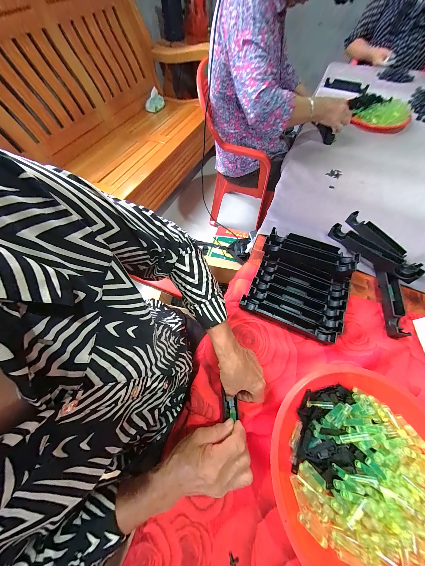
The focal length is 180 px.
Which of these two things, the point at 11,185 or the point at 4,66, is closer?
the point at 11,185

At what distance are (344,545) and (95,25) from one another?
7.621 feet

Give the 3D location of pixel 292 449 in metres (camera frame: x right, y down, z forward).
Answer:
(0.127, 0.264, 0.287)

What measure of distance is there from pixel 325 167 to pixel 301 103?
0.667 ft

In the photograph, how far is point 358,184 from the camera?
0.565 m

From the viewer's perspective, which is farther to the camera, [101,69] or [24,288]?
[101,69]

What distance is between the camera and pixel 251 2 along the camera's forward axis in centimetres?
46.0

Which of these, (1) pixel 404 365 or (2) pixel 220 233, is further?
(2) pixel 220 233

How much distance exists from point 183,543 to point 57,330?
0.368 metres

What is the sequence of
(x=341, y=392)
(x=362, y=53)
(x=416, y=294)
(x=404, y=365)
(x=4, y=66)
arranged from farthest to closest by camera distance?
(x=362, y=53), (x=4, y=66), (x=416, y=294), (x=404, y=365), (x=341, y=392)

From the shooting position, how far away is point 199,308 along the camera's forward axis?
0.285 meters

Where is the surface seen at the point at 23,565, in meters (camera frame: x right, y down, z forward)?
(-0.196, 0.293, 0.187)

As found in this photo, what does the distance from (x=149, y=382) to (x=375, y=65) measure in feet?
6.027

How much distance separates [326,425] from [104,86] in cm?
210.5

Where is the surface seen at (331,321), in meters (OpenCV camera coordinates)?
(0.248, 0.081, 0.374)

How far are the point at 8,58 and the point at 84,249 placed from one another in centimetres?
144.1

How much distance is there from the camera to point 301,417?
0.308 meters

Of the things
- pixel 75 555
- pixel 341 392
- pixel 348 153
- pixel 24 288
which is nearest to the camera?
pixel 24 288

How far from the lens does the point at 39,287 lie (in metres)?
0.130

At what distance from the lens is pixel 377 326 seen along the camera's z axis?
38.1cm

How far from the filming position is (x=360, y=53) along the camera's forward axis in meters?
1.147

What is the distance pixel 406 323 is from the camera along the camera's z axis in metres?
0.379

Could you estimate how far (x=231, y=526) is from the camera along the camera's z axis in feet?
0.872
